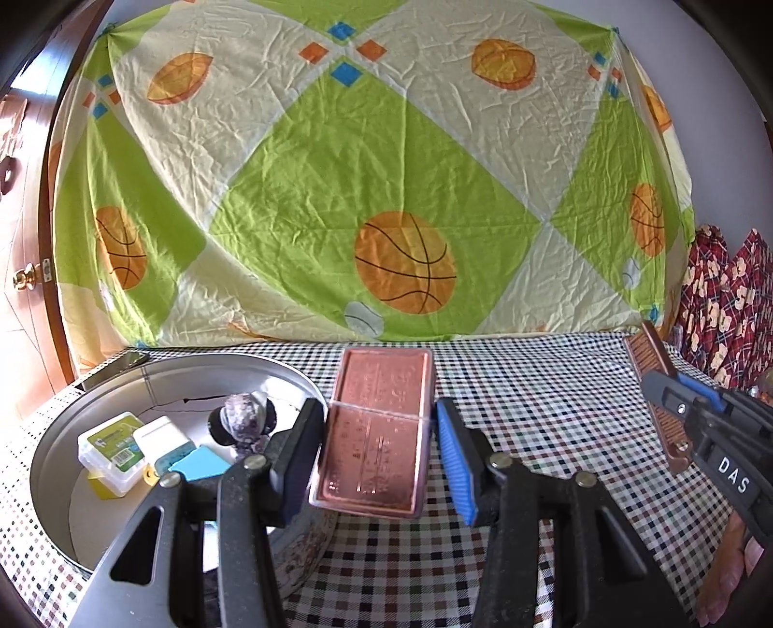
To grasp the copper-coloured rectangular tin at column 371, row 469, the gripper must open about 41 mm.
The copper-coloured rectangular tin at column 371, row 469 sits 100 mm from the camera.
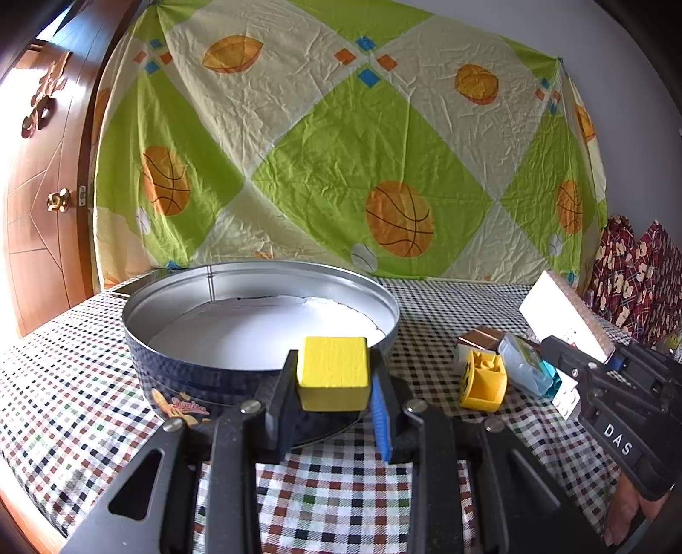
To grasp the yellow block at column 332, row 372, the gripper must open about 29 mm.
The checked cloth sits 112 mm from the camera.
